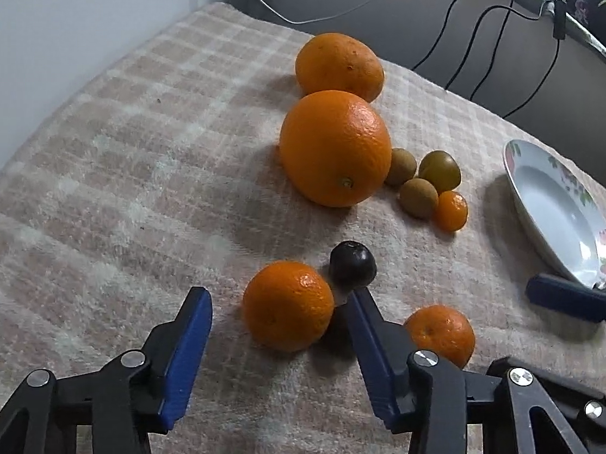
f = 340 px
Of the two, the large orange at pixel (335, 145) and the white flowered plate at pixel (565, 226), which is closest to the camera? That would be the large orange.
